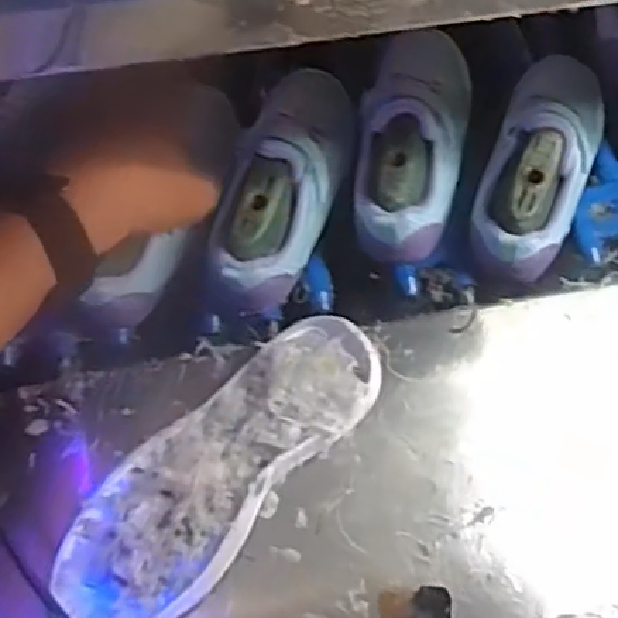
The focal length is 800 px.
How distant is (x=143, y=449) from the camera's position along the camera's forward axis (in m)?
0.472

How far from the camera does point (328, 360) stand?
475 millimetres

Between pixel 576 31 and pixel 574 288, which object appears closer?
pixel 574 288

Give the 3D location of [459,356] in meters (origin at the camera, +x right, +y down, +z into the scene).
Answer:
(0.095, 0.029, 0.516)

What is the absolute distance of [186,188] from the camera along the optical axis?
439mm

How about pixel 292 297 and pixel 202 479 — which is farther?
pixel 292 297

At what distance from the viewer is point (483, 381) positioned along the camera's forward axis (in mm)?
512

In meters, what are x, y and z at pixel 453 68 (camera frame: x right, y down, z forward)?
(0.110, -0.183, 0.596)

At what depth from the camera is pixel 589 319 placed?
529mm

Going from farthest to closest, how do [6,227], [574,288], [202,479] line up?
[574,288] → [202,479] → [6,227]

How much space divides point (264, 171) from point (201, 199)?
0.070m

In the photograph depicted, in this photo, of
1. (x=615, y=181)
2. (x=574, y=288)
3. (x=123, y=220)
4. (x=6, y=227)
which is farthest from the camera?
(x=615, y=181)

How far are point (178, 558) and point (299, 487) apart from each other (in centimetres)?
7.8

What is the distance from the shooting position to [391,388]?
1.662ft

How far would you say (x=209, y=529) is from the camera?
456 millimetres

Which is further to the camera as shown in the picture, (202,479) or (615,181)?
(615,181)

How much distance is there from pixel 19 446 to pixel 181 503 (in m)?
0.114

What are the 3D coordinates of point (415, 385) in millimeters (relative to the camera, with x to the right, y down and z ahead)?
(66, 47, 508)

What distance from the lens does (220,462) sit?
1.534ft

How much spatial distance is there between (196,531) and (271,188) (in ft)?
0.673

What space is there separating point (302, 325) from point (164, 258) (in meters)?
0.106

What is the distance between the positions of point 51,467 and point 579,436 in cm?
31.8

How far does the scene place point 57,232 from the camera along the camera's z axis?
0.377m
